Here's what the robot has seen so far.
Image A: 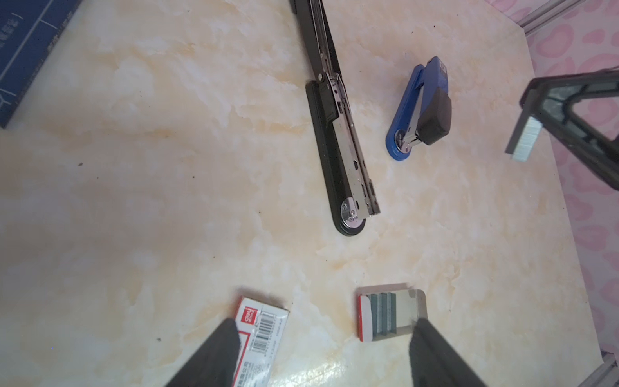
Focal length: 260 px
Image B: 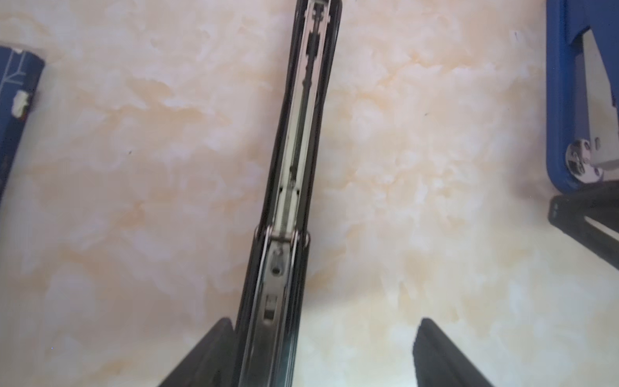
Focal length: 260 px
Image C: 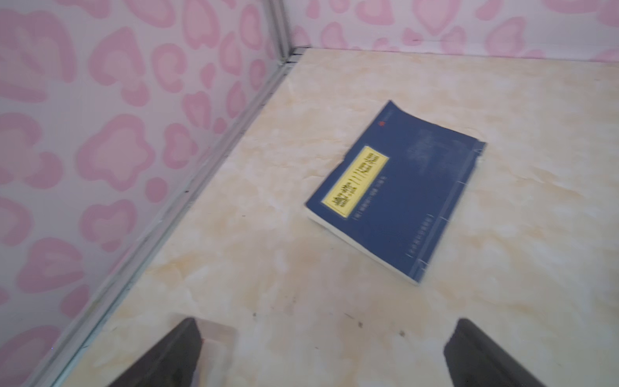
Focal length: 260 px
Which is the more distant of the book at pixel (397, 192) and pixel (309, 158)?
It would be pixel (309, 158).

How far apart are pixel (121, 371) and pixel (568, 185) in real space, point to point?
It's about 45.3 cm.

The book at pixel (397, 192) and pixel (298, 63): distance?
I get 33.3 cm.

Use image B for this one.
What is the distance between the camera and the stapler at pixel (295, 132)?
Approximately 14.8 cm.

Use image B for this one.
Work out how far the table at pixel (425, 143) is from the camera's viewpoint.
17.2 cm, roughly.

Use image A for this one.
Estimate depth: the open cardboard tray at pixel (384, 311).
Around 26.0 cm.

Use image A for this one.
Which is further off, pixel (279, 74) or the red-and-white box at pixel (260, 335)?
Pixel (279, 74).

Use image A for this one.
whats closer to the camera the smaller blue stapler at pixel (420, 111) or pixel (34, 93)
Pixel (34, 93) is nearer.

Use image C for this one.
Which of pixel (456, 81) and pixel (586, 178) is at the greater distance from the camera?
That would be pixel (456, 81).

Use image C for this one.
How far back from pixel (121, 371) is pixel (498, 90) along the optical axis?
Just about 10.9 cm.

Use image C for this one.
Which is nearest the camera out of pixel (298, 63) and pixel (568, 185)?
Pixel (568, 185) is the nearer one.

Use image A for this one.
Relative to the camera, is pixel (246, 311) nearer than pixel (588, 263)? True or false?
True

